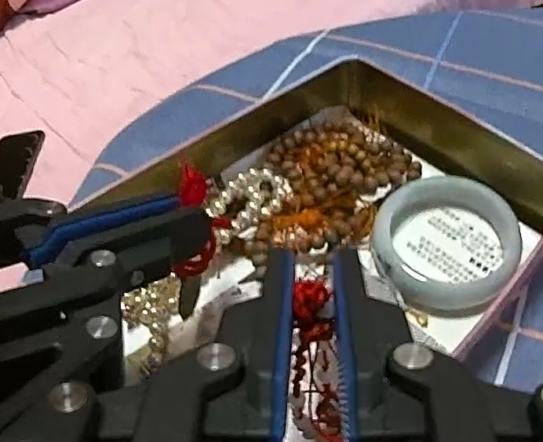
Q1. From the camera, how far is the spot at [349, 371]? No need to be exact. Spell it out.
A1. eighty-four millimetres

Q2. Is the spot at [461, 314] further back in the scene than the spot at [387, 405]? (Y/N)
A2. Y

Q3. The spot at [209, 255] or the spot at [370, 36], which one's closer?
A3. the spot at [209, 255]

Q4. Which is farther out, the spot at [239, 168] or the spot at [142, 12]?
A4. the spot at [142, 12]

